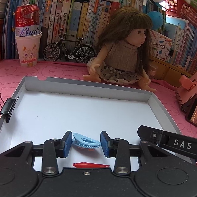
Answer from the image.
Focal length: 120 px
Taking depth into account, the black binder clip seen at (8, 107) and the doll seen at (122, 51) are 11.8 in apart.
Lengthwise, the light blue clip seen at (86, 142) comes in at around 1.3 in.
